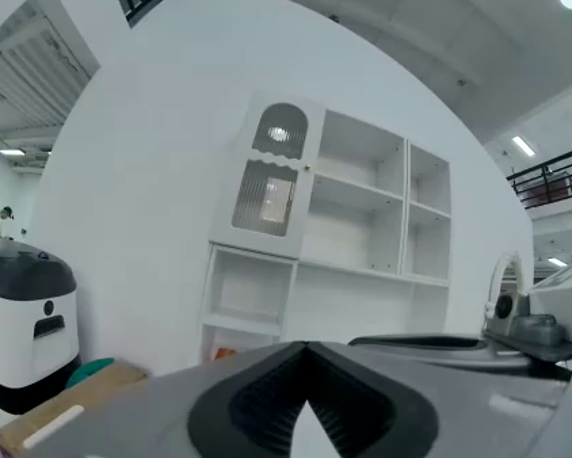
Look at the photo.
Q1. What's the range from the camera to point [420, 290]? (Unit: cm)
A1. 87.1

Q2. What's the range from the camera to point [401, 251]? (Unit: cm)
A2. 69.9

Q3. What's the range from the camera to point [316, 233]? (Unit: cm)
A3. 91.2

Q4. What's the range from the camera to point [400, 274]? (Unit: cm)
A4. 68.5

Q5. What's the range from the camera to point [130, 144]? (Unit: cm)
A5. 89.1

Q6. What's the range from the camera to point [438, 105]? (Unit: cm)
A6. 123.1

